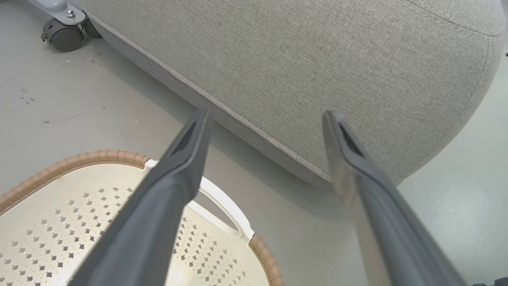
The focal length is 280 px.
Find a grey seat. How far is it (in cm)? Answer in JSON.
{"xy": [297, 12], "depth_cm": 26.1}
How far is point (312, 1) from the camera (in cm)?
25.4
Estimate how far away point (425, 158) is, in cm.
30.6
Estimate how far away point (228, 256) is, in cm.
27.0
